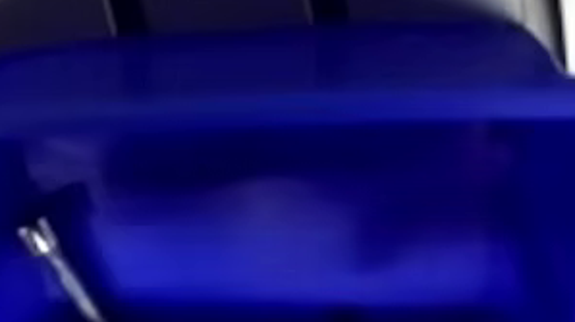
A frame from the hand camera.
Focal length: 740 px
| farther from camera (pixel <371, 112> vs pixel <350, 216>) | pixel <350, 216> |
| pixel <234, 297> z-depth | 20.3 cm |
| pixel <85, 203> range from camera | 19.9 cm |
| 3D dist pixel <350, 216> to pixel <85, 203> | 7.2 cm |
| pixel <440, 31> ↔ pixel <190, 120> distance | 7.4 cm |
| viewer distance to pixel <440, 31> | 15.9 cm |
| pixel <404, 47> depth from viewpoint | 13.9 cm |
